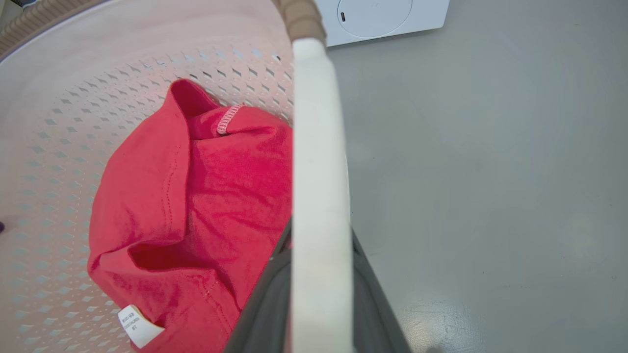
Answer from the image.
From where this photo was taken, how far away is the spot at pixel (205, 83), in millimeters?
151 millimeters.
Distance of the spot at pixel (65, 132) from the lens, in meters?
0.163 meters.
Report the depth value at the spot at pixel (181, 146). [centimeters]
15.3 centimeters.
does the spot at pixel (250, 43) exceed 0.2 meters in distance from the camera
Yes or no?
No.
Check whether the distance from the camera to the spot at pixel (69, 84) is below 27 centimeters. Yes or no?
Yes.
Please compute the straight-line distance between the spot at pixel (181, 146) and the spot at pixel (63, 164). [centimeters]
10.9 centimeters.
